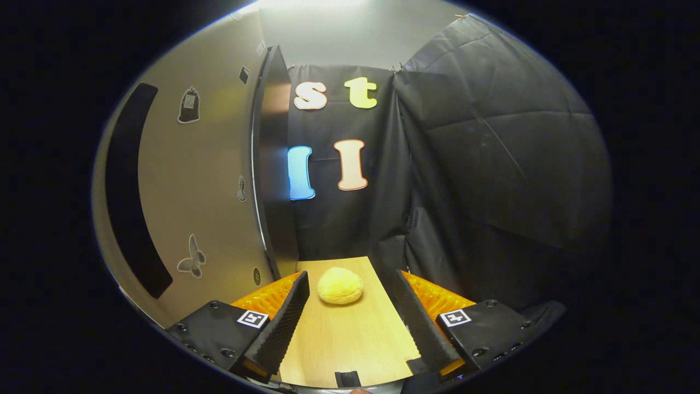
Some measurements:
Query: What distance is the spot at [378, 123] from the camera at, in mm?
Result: about 884 mm
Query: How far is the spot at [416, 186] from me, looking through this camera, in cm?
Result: about 87 cm
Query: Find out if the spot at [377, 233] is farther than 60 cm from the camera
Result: yes
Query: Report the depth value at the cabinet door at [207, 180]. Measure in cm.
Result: about 16 cm
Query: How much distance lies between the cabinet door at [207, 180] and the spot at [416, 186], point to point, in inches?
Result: about 35 in
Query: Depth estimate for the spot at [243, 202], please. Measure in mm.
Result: about 256 mm
